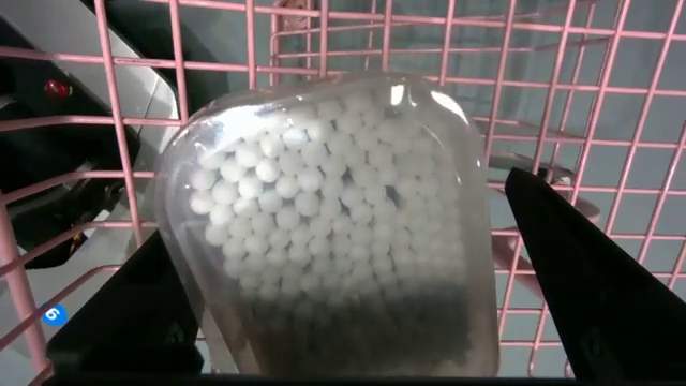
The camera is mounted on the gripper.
- closer to camera (the point at x=144, y=89 vs the point at x=98, y=199): point at x=144, y=89
- point-to-point distance the point at x=83, y=95–the point at x=99, y=197 (m): 0.177
- line length the point at x=18, y=147 to the point at x=98, y=199 (m): 0.133
- range delta the point at x=78, y=251 minus the point at x=18, y=147 (m): 0.098
- less depth (the point at x=83, y=95 vs the point at x=99, y=197): point at x=83, y=95
- viewer distance to the point at x=127, y=90 (m): 0.523
- spatial distance the point at x=144, y=89 to the point at x=78, y=251 (m): 0.353
